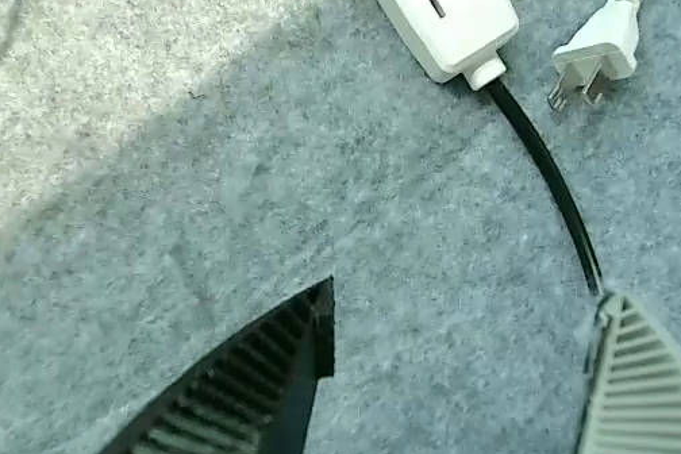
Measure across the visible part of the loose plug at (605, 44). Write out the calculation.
True span ≈ 2.1 cm
Endpoints: (584, 25), (634, 70)
Span in the image = √((634 − 584)² + (70 − 25)²) = 67 px
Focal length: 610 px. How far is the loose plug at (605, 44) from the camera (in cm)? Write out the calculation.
Depth = focal length × true span ÷ span in the image = 610 × 2.1 ÷ 67 = 19.1 cm
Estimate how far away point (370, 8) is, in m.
0.19
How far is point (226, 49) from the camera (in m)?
0.19
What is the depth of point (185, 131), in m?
0.19
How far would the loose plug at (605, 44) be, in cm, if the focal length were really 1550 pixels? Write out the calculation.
Depth = focal length × true span ÷ span in the image = 1550 × 2.1 ÷ 67 = 48.6 cm
